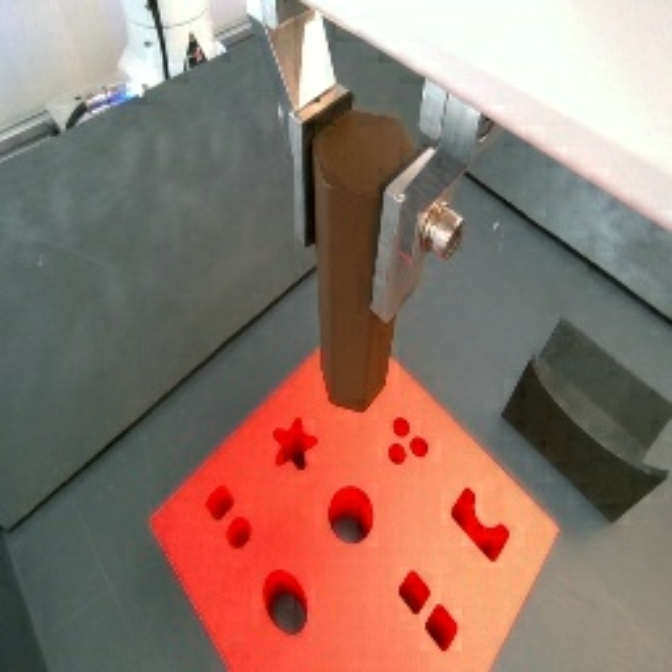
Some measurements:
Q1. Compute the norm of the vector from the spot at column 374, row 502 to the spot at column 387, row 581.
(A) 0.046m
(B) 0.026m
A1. (A) 0.046m

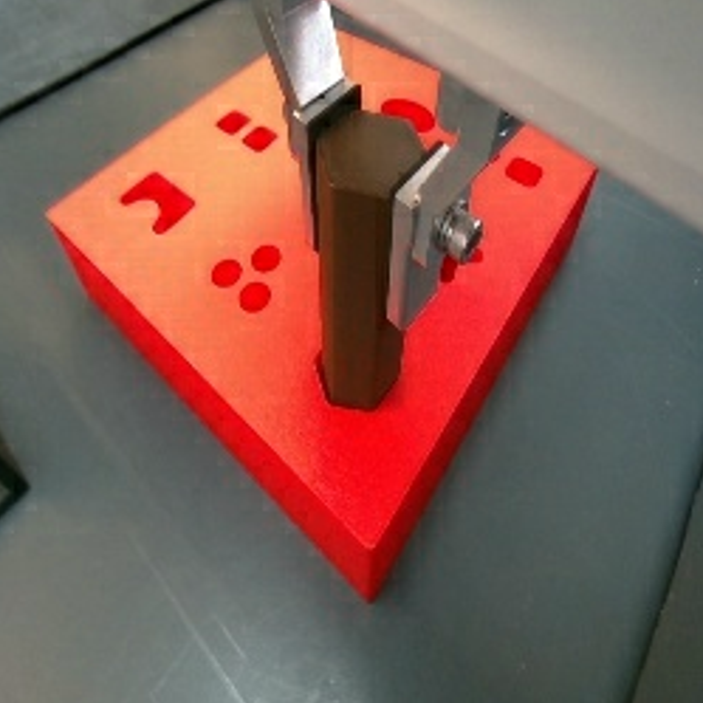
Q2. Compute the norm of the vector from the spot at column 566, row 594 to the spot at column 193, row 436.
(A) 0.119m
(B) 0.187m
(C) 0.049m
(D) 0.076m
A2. (B) 0.187m

